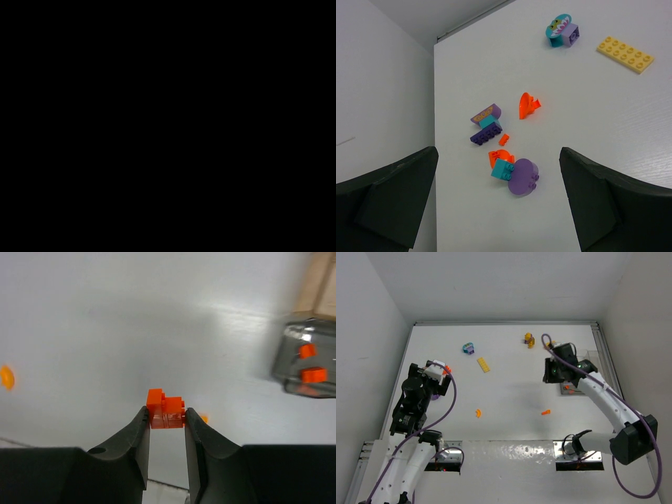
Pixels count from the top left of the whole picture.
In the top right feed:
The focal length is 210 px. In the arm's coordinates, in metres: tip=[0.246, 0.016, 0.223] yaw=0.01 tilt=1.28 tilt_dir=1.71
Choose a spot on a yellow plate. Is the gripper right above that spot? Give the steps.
Yellow plate: at (624, 53)
Spot straight below the gripper: (560, 184)
Gap right in the image ~ 0.142 m
Gap up in the image ~ 0.226 m
Image right, in the arm's axes = (cos(yaw), sin(yaw)) = (cos(0.01), sin(0.01)) = (1.000, 0.010)
Image up, in the arm's axes = (-sin(yaw), cos(yaw)) = (-0.010, 1.000)
Move = gap right * image right + gap up * image up = 0.142 * (1.000, 0.010) + 0.226 * (-0.010, 1.000) = (0.140, 0.227) m
New position = tip + move = (0.246, 0.016) + (0.140, 0.227) = (0.386, 0.243) m
Distance to move = sqrt(0.140**2 + 0.227**2) = 0.267 m
Lined up (within 0.02 m)? 0.267 >= 0.02, so no
